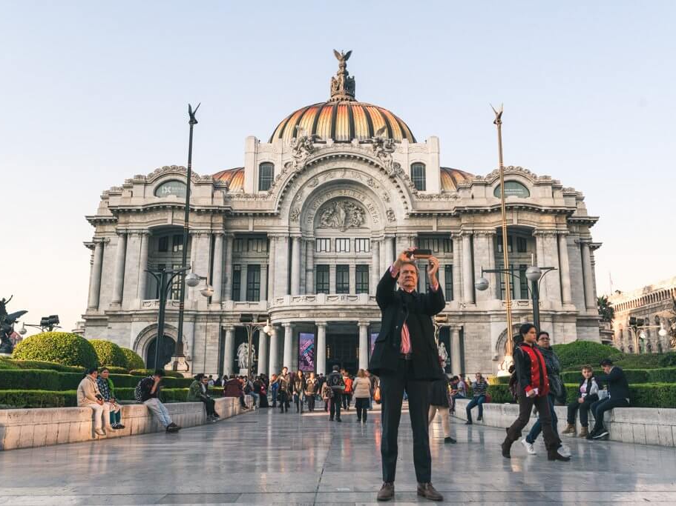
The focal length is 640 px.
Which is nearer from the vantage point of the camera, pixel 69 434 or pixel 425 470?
pixel 425 470

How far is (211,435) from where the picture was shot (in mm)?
15621

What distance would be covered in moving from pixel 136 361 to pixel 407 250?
33648 millimetres

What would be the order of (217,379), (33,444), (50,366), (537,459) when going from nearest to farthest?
1. (537,459)
2. (33,444)
3. (50,366)
4. (217,379)

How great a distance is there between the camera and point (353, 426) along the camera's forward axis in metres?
19.0

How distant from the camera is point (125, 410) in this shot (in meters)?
16.0

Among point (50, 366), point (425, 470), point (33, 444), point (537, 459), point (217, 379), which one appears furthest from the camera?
point (217, 379)

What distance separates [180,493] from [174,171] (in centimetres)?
5181

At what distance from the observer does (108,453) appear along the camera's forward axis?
11293mm

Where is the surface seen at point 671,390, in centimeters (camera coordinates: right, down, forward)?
(702, 289, 1334)

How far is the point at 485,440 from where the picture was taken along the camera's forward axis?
13.8m

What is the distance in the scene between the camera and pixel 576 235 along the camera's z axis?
58.8m

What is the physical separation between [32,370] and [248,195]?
41610 mm

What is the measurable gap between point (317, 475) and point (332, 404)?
14003 mm

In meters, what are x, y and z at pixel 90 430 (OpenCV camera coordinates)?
(-5.59, 4.00, 14.53)

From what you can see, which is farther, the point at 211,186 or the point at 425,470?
the point at 211,186

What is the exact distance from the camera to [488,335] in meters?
52.4

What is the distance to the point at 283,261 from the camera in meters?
54.6

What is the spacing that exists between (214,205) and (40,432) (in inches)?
1681

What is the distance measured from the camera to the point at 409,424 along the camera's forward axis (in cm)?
2023

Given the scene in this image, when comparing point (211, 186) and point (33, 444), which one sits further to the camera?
point (211, 186)

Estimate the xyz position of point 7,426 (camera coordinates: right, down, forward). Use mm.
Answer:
(-6310, 3311, 12312)

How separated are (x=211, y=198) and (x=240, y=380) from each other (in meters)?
26.6
